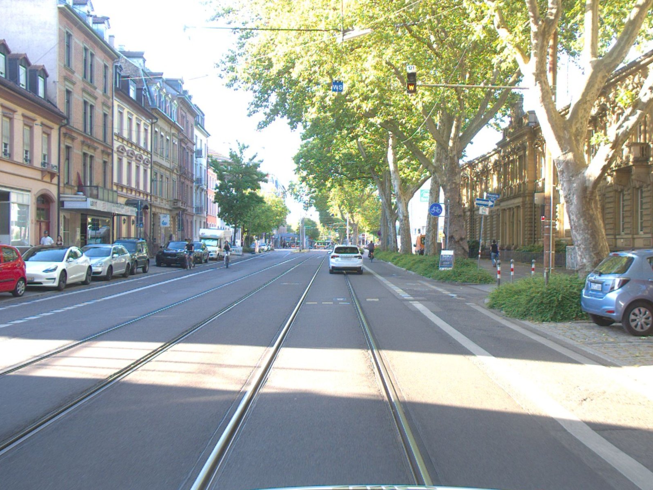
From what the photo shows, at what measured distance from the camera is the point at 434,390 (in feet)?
23.2

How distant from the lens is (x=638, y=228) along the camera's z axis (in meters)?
34.2

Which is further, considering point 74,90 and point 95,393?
point 74,90

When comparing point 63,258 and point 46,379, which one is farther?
point 63,258

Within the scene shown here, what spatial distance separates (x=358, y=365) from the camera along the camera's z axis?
26.8 ft

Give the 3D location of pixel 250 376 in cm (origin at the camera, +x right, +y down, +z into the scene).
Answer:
(-87, 143, 759)

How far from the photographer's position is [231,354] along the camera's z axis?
908 centimetres

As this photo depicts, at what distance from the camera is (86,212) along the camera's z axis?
43988 mm

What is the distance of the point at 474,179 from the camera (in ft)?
244

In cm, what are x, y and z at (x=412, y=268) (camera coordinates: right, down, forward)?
(473, 121, 3605)

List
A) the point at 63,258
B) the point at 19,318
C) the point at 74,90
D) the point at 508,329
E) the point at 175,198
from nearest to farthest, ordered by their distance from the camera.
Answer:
the point at 508,329 → the point at 19,318 → the point at 63,258 → the point at 74,90 → the point at 175,198

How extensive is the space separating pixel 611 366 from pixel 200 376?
539 centimetres

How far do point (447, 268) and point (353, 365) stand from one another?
70.9ft

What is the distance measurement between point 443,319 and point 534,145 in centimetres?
4166

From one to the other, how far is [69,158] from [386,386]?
38597mm

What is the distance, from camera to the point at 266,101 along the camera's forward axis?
3358 centimetres

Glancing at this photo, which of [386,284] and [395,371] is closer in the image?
[395,371]

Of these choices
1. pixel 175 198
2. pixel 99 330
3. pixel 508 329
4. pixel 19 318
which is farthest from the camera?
pixel 175 198

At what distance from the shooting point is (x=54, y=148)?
126 ft

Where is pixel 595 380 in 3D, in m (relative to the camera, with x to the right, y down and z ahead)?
(3.21, 1.55, 7.77)

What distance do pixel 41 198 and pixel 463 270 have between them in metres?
24.0

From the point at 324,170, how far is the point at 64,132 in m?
35.1

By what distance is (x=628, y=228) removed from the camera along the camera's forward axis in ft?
114
